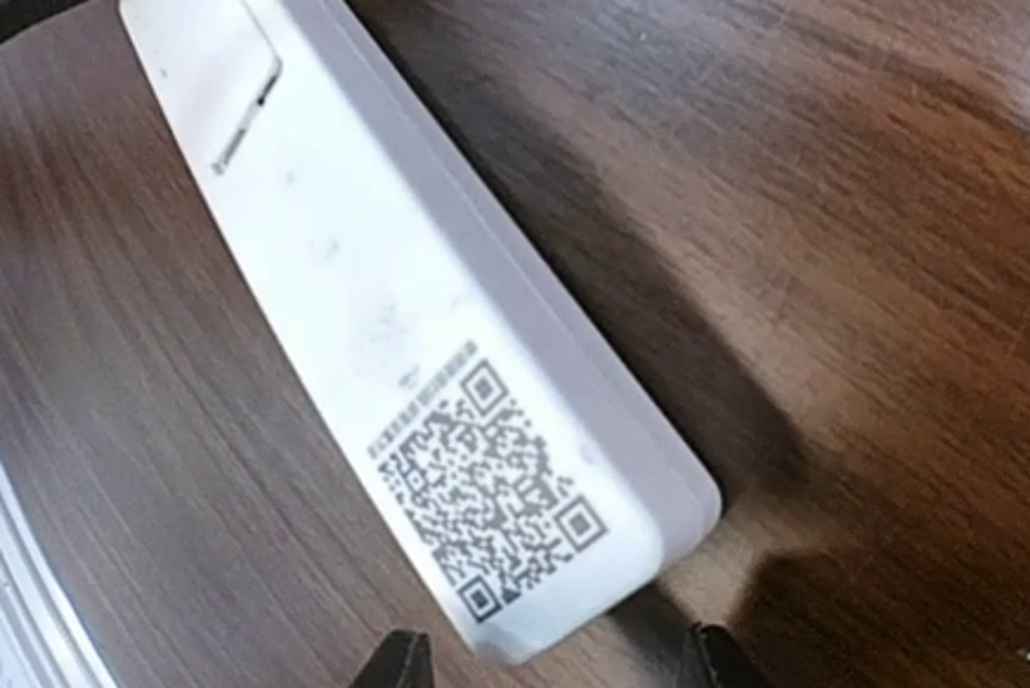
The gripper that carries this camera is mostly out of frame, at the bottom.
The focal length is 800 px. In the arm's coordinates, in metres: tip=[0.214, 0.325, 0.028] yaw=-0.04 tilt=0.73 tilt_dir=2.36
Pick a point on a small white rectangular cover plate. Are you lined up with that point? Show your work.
Small white rectangular cover plate: at (535, 485)
Where the gripper would land if lowered vertically: (626, 618)
Offset right in the picture ≈ 0.000 m
Offset up in the picture ≈ 0.026 m
Picture right, in the arm's axes = (cos(yaw), sin(yaw)) = (cos(-0.04), sin(-0.04)) = (0.999, -0.040)
Picture up, in the arm's axes = (-sin(yaw), cos(yaw)) = (0.040, 0.999)
Move = offset right × picture right + offset up × picture up = 0.000 × (0.999, -0.040) + 0.026 × (0.040, 0.999) = (0.001, 0.026) m
Goal = tip + move = (0.214, 0.325) + (0.001, 0.026) = (0.215, 0.351) m
Distance to move = √(0.001² + 0.026²) = 0.026 m
Lined up (within 0.02 m)? 0.026 ≥ 0.02, so no
